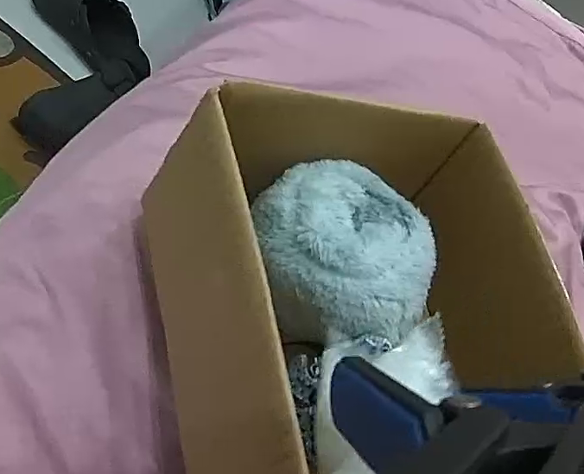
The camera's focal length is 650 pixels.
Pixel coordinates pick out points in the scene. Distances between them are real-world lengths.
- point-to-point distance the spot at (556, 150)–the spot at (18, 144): 28 inches
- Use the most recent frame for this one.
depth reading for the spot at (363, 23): 19 inches
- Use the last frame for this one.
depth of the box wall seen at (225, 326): 9 inches
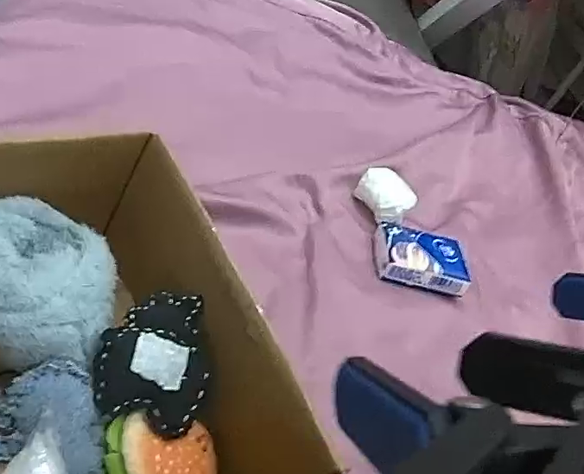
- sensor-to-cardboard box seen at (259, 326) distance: 11 inches
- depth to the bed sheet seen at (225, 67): 22 inches
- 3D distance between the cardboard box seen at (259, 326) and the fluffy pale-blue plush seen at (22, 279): 4 inches
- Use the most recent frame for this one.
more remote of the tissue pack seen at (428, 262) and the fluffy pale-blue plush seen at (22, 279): the tissue pack
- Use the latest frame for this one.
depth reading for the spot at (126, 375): 11 inches
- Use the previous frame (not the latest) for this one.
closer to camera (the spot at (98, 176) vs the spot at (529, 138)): the spot at (98, 176)
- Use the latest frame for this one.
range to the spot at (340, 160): 21 inches
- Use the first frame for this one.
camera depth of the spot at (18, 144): 33 inches
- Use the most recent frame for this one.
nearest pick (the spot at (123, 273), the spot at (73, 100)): the spot at (123, 273)
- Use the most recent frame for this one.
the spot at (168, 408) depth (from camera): 11 inches
